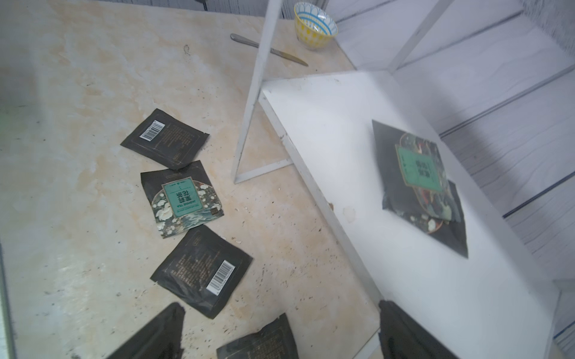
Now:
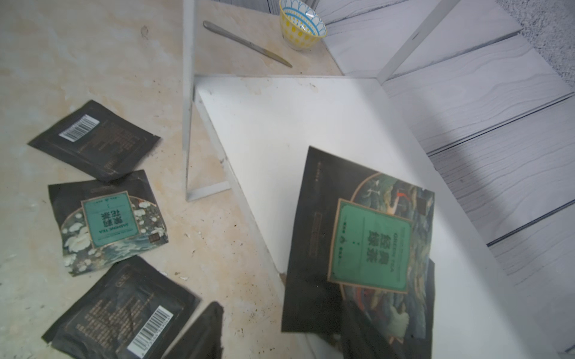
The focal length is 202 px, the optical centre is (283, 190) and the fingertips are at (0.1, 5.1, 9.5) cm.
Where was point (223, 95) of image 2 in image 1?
[278, 93]
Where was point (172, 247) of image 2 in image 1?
[227, 219]
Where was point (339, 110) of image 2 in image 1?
[358, 97]
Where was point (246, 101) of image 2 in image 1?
[292, 95]
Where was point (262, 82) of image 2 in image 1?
[301, 81]
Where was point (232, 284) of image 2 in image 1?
[275, 247]
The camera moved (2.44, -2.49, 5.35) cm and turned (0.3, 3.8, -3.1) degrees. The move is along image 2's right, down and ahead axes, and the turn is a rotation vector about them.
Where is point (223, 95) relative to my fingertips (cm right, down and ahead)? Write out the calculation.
In image 1: (278, 93)
Lens distortion: small
With the camera's turn undone = (278, 93) rotated by (-0.3, -3.8, 3.1) degrees = (270, 94)
Parallax in x = 270 - 223 = 47 px
Pixels from centre = 270 - 283 = -13 px
Depth = (focal length × move right - pixels from centre × move ahead) / parallax = (202 × 2.44 - (-13) × 5.35) / 47 = (492.88 - (-69.55)) / 47 = 562.43 / 47 = 12.0 cm
Right of the camera ≈ -3.6 cm
Down from the camera ≈ -5.3 cm
From the fingertips = (right, down, depth) - fingertips = (-3.6, -5.3, 12.0) - (0.1, 5.1, 9.5) = (-3.7, -10.4, 2.5) cm
Between the fingers? no
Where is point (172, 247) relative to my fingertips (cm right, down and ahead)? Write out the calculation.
In image 1: (227, 219)
Lens distortion: small
With the camera's turn undone = (227, 219) rotated by (-0.3, -3.8, 3.1) degrees = (211, 217)
Parallax in x = 211 - 172 = 39 px
Pixels from centre = 211 - 283 = -72 px
Depth = (focal length × move right - pixels from centre × move ahead) / parallax = (202 × 2.44 - (-72) × 5.35) / 39 = (492.88 - (-385.2)) / 39 = 878.08 / 39 = 22.5 cm
Right of the camera ≈ -12.3 cm
Down from the camera ≈ 5.9 cm
From the fingertips = (right, down, depth) - fingertips = (-12.3, 5.9, 22.5) - (0.1, 5.1, 9.5) = (-12.4, 0.8, 13.0) cm
Between the fingers? no
